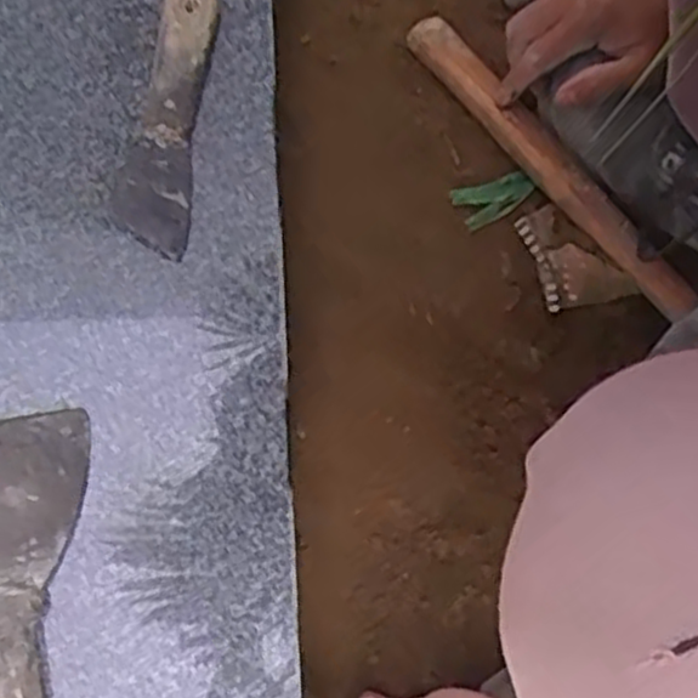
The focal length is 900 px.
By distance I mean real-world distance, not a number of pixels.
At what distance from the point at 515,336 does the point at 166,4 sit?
12.21 inches

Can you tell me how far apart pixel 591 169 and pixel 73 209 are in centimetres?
34.9

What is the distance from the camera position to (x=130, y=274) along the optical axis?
51.2cm

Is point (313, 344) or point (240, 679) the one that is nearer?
point (240, 679)

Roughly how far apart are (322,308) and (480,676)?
0.26 meters

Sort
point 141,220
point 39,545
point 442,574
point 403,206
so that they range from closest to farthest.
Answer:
1. point 39,545
2. point 141,220
3. point 442,574
4. point 403,206

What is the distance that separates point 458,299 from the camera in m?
0.63

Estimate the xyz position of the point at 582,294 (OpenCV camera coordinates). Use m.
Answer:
(0.157, -0.037, 0.627)

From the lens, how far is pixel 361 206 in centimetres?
64.0

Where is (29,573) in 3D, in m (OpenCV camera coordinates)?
(-0.168, 0.118, 0.462)

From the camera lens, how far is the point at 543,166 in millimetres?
631

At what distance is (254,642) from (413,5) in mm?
478

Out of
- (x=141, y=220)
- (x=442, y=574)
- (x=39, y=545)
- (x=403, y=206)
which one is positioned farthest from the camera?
(x=403, y=206)

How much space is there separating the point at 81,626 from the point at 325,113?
0.38m

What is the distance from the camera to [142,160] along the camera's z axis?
519 mm

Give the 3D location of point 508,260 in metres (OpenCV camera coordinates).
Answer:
(0.110, -0.062, 0.639)

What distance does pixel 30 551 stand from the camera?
466 mm

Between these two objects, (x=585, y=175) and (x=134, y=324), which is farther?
(x=585, y=175)

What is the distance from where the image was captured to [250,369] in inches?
19.97

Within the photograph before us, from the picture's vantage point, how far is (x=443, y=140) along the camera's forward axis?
659mm

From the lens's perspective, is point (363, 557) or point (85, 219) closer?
point (85, 219)

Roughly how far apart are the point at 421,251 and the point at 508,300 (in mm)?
69

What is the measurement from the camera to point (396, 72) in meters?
0.67
